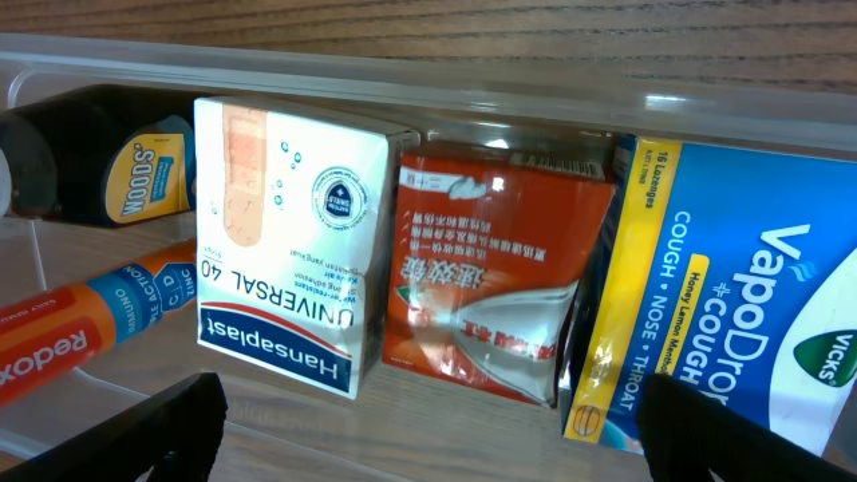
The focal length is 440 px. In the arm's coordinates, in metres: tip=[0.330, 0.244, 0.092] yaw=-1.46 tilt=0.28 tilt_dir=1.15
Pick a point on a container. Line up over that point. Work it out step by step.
Container: at (423, 429)
Spot straight below the gripper: (466, 294)
Error right in the image: about -0.024 m
Error up in the image: about -0.093 m
Image right, in the arm's axes = (cos(yaw), sin(yaw)) = (cos(-1.46), sin(-1.46)) = (0.111, -0.994)
Image up, in the arm's axes = (-sin(yaw), cos(yaw)) = (0.994, 0.111)
Move = error right * image right + error up * image up = -0.024 * (0.111, -0.994) + (-0.093) * (0.994, 0.111) = (-0.095, 0.014) m
Goal = tip + move = (0.330, 0.244) + (-0.095, 0.014) = (0.235, 0.258) m
Distance to move = sqrt((-0.095)^2 + 0.014^2) = 0.096 m
Lined up before moving (within 0.02 m)? 0.096 >= 0.02, so no
